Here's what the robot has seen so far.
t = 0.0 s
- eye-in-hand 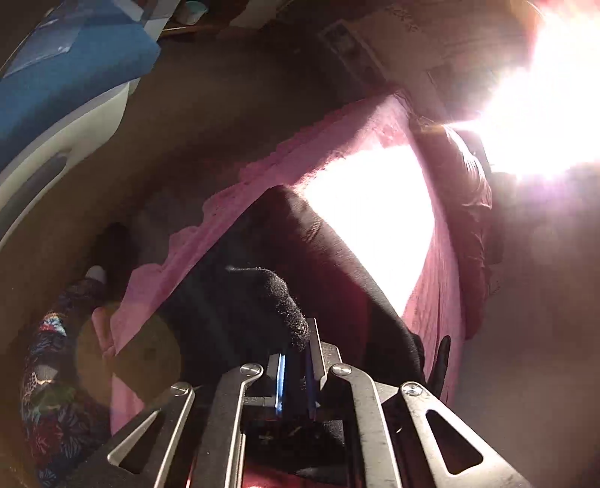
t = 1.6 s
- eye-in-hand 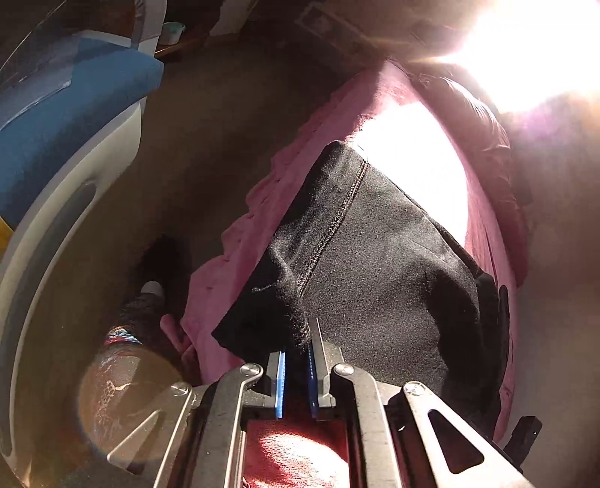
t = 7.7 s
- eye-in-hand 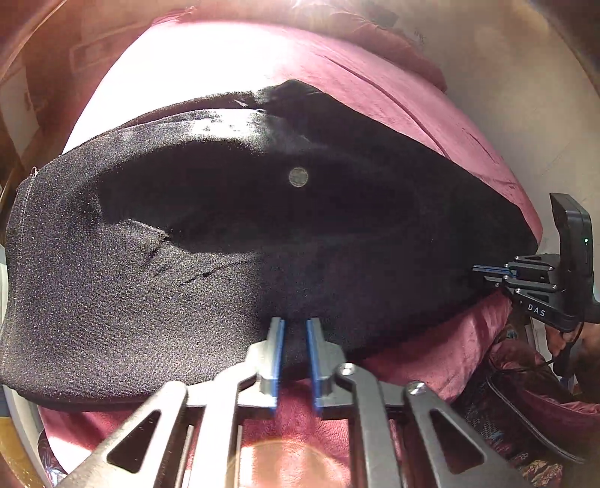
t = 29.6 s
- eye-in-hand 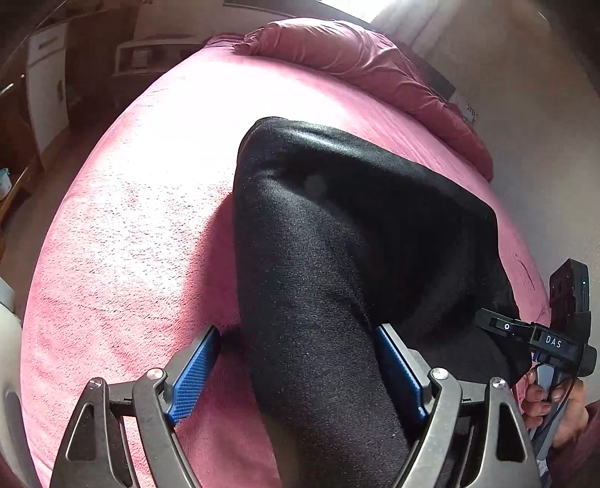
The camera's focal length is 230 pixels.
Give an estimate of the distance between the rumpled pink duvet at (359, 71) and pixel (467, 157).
about 0.815 metres
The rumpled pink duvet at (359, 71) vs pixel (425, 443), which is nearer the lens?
pixel (425, 443)
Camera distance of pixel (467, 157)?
about 0.943 metres
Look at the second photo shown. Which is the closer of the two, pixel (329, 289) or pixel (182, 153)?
pixel (329, 289)
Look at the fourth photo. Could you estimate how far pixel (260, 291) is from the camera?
about 0.095 metres
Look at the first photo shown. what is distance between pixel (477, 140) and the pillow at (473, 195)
about 0.765 metres
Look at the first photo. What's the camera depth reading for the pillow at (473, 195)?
about 0.957 metres
